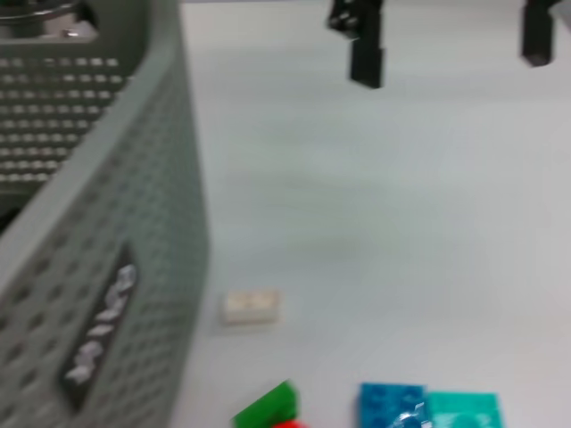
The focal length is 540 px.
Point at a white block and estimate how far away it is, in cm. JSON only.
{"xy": [252, 306], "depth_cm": 30.3}
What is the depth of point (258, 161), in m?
0.440
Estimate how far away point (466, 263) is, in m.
0.334
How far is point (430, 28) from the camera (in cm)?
64.1
